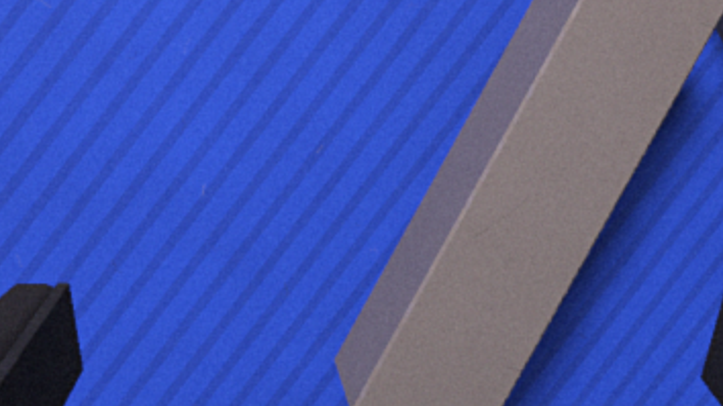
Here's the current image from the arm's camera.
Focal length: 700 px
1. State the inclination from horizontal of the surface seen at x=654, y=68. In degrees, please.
0
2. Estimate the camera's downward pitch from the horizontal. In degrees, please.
79
